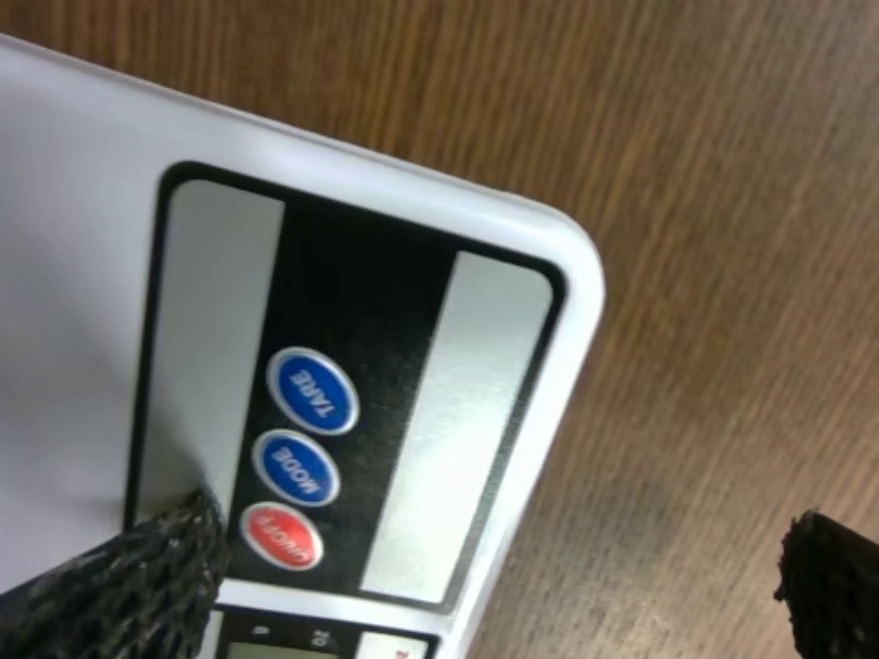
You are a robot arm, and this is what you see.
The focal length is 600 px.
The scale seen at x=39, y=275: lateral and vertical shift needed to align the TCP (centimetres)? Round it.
6 centimeters left, 4 centimeters up
